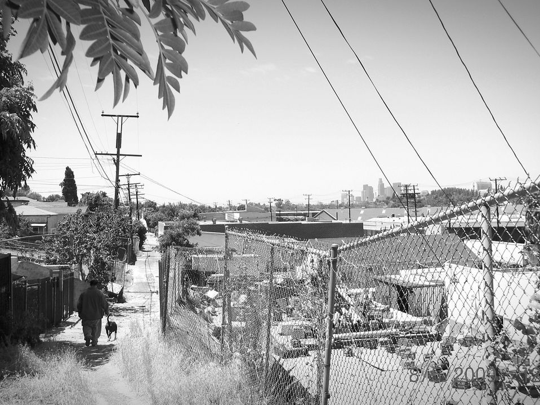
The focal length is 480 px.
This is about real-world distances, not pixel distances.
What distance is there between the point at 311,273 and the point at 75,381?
422 centimetres

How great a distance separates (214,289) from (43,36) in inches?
461

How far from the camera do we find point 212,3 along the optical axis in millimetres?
2003

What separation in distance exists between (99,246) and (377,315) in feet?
48.2

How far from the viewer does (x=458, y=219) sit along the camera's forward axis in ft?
8.75

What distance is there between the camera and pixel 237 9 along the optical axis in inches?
78.9

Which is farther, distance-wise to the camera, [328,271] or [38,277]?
[38,277]

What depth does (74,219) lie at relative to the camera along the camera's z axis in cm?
1833

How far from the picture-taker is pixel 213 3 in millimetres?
2002

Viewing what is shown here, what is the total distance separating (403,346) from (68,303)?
13210 millimetres

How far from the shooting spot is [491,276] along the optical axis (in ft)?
7.72

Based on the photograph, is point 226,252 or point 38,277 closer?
point 226,252

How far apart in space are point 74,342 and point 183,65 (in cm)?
1022

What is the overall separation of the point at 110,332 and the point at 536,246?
10084mm

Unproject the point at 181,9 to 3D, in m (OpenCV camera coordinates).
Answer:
(-0.38, -0.83, 2.07)

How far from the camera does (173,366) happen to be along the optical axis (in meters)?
6.61

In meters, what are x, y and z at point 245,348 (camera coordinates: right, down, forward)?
(-0.30, 1.82, 5.96)

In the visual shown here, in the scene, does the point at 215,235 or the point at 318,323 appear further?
the point at 215,235

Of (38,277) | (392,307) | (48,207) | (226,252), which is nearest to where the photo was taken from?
(392,307)

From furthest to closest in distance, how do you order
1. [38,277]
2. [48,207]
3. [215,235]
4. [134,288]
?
[48,207]
[215,235]
[134,288]
[38,277]

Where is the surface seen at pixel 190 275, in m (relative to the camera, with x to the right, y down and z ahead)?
(-3.19, 2.91, 19.20)

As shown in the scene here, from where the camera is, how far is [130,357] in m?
7.47

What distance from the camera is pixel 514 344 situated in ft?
7.47
